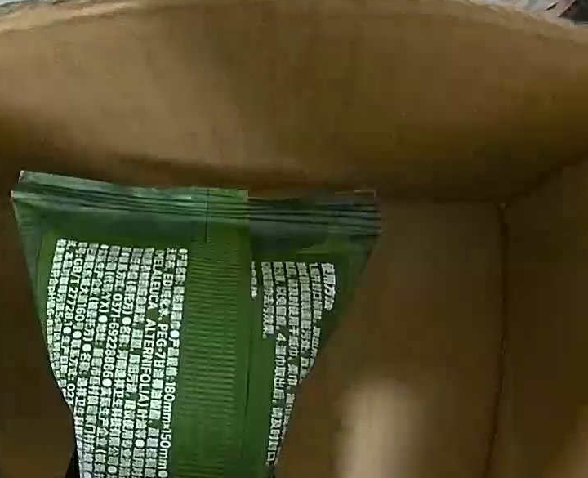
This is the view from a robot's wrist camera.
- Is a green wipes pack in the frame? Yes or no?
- yes
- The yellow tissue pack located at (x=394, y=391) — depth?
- no yellow tissue pack in view
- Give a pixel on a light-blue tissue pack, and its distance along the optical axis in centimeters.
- no light-blue tissue pack visible
